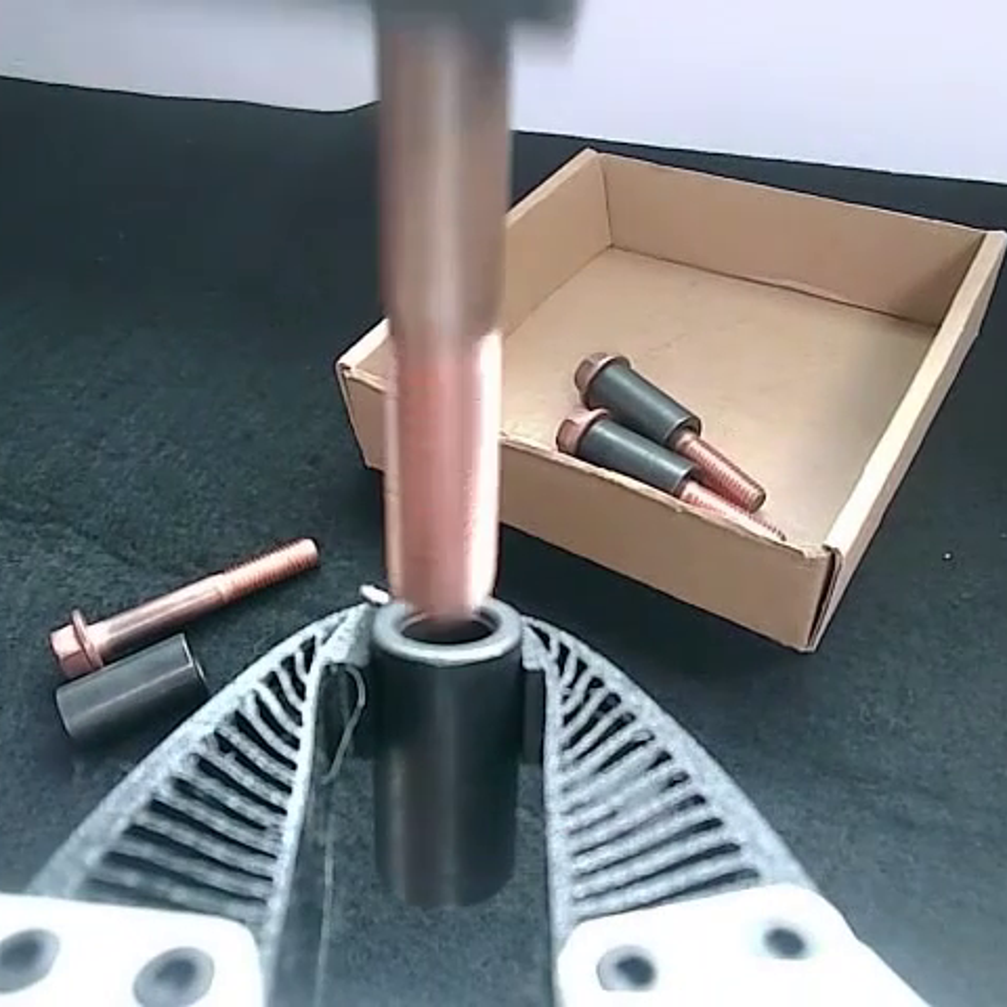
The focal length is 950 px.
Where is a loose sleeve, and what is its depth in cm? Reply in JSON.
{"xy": [133, 689], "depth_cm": 25.8}
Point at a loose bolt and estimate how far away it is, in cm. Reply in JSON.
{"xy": [189, 601], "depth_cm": 28.1}
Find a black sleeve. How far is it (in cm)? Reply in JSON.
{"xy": [441, 758], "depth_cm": 11.8}
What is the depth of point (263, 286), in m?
0.448
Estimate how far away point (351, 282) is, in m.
0.440
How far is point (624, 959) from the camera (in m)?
0.076
